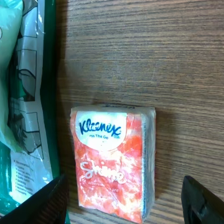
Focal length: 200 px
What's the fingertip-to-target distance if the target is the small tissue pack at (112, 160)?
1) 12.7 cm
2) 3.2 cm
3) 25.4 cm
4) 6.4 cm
2
